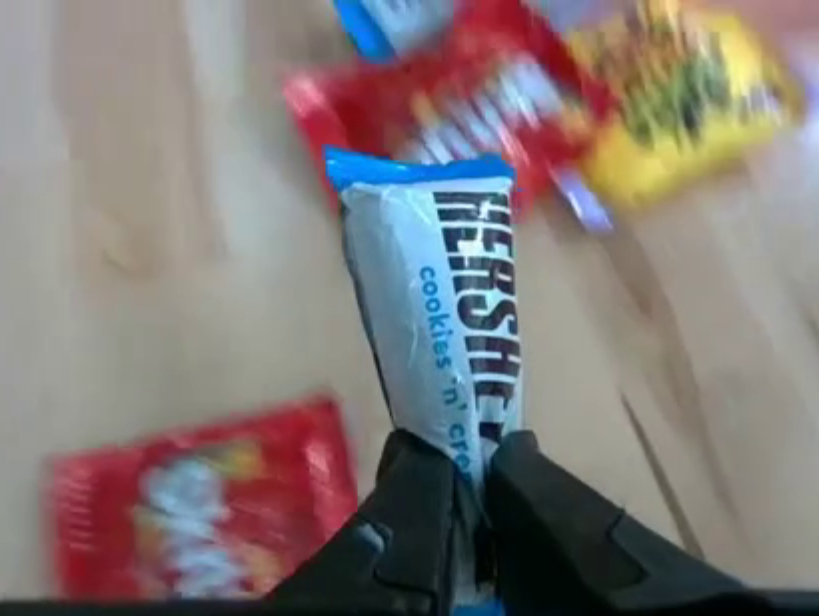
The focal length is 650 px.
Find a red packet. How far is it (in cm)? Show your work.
Location: (202, 509)
Opposite edges: (54, 550), (352, 481)
Size in pixels = √((352 − 54)² + (550 − 481)²) = 306 px
Physical size ≈ 6.9 cm
Distance from the camera = focal length × physical size / size in pixels = 650 × 6.9 / 306 = 14.7 cm
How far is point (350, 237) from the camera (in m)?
0.106
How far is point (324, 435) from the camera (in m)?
0.157
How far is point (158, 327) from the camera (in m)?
0.173
